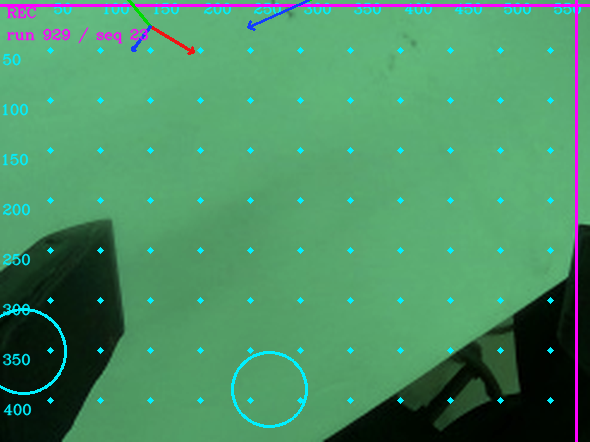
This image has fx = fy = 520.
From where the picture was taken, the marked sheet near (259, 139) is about 20 centimetres away.
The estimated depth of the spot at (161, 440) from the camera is 19 centimetres.
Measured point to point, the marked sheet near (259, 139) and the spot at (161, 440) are 12 centimetres apart.
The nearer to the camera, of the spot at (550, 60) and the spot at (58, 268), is the spot at (58, 268).
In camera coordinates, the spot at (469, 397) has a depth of 78 centimetres.
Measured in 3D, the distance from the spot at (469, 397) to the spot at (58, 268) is 81 centimetres.
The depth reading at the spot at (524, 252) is 22 centimetres.
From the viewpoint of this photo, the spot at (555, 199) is 23 centimetres away.
